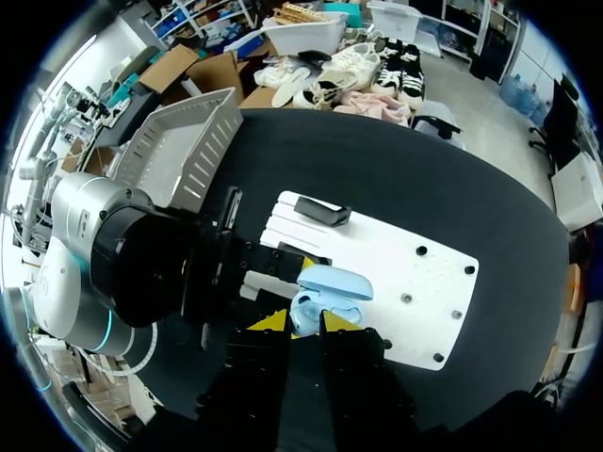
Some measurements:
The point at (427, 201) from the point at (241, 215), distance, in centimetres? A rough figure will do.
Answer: I get 27 centimetres.
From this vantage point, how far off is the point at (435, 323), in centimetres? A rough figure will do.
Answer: The point at (435, 323) sits about 19 centimetres away.
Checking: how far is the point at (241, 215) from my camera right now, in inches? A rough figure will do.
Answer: It's roughly 11 inches from the lens.
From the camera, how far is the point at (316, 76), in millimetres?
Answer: Close to 596 millimetres.
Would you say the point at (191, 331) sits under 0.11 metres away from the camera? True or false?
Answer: False
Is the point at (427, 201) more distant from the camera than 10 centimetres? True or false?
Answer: True
